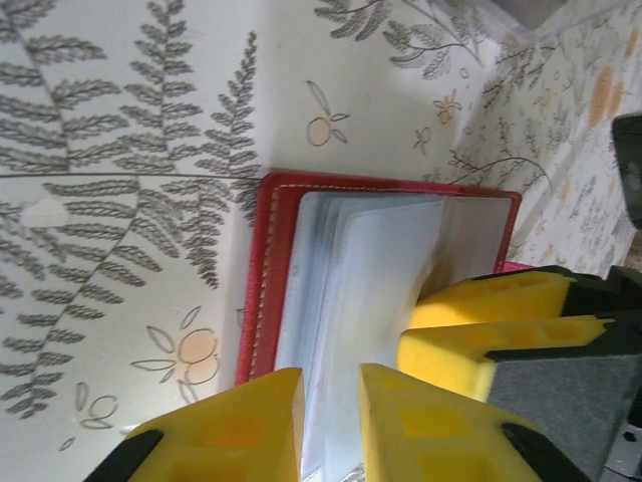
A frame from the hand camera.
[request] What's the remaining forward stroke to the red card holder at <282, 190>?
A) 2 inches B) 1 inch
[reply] B)
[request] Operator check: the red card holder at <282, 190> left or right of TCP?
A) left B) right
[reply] A)
